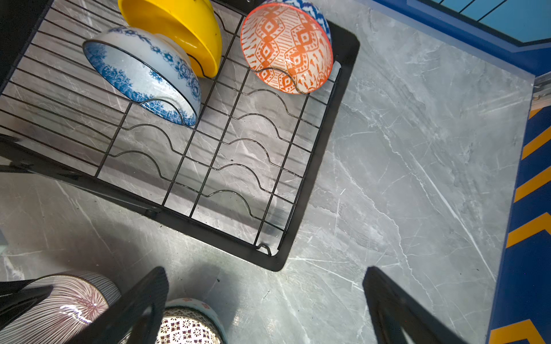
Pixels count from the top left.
### gripper to the yellow bowl at (182, 19): go left or go right?
Left

### How far must you still advance to be level with the blue-and-white floral ceramic bowl at (159, 73)?
129 mm

### How far ahead of the fingertips, along the gripper's axis, is the yellow bowl at (182, 19)?
165 mm

### The blue-and-white floral ceramic bowl at (159, 73) — left of the gripper or not?
Yes

### Find how much the blue-and-white floral ceramic bowl at (159, 73) is above or below the end effector axis, per the wrist camera.
79 mm up

